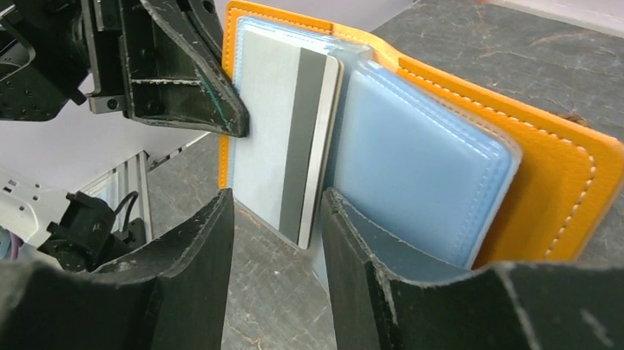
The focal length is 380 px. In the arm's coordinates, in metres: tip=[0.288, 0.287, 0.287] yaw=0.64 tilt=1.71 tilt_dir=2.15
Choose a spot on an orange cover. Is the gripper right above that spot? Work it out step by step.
Orange cover: pixel (576, 164)
Spot straight below the gripper: (292, 217)
Offset right in the image: about 0.087 m
Offset up in the image: about -0.034 m, ignoring height (the point only appears above the landing spot because of the viewpoint)
Image right, in the arm's axes = (cos(yaw), sin(yaw)) = (cos(0.64), sin(0.64)) = (0.802, 0.597)
Image up, in the arm's axes = (-sin(yaw), cos(yaw)) = (-0.597, 0.802)
Move = offset right * image right + offset up * image up = 0.087 * (0.802, 0.597) + (-0.034) * (-0.597, 0.802) = (0.090, 0.025) m
New position = tip + move = (0.288, 0.287) + (0.090, 0.025) = (0.378, 0.312) m
Length of the move = sqrt(0.090^2 + 0.025^2) = 0.093 m
Lined up (within 0.02 m)? 0.093 >= 0.02, so no
